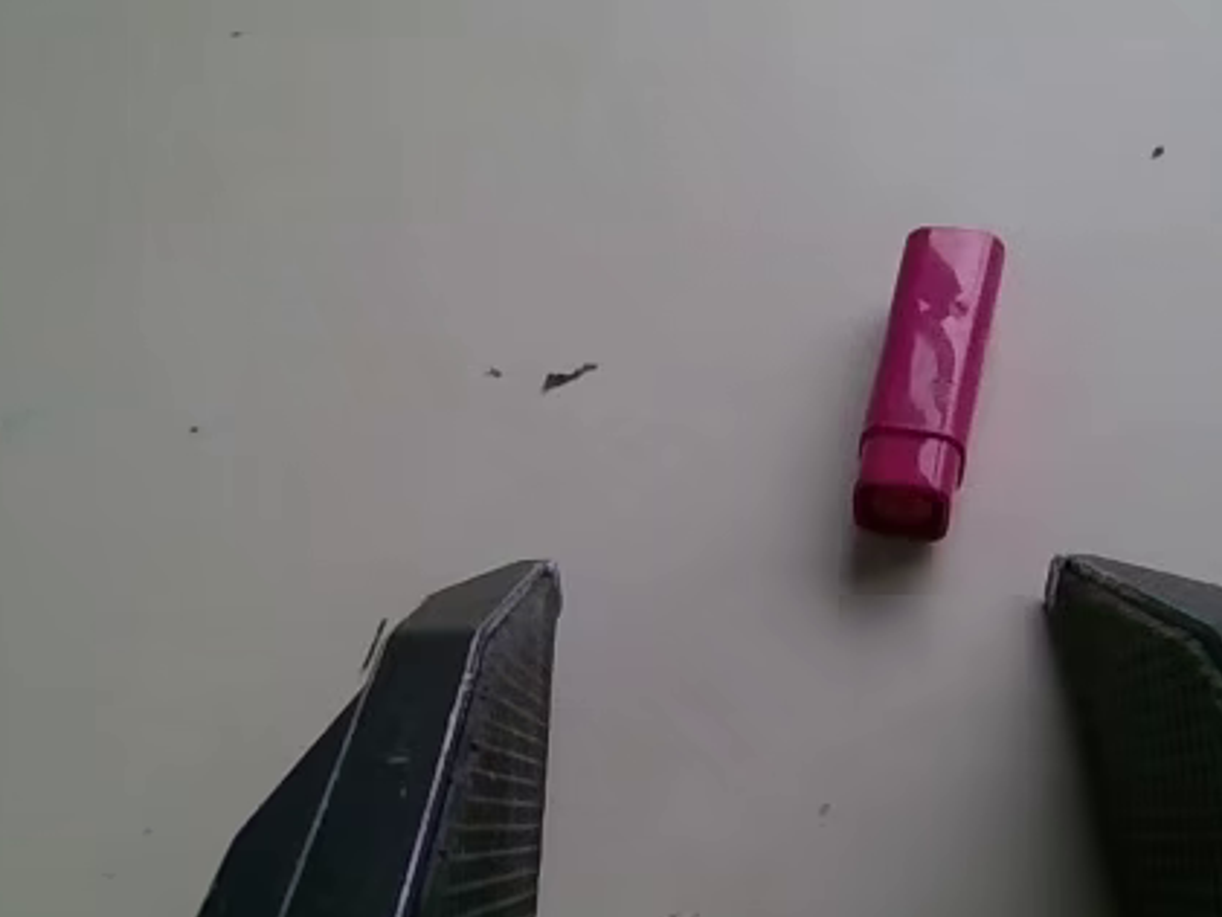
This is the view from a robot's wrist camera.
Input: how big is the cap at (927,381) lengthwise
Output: 31 mm
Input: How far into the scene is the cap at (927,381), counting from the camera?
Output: 103 mm
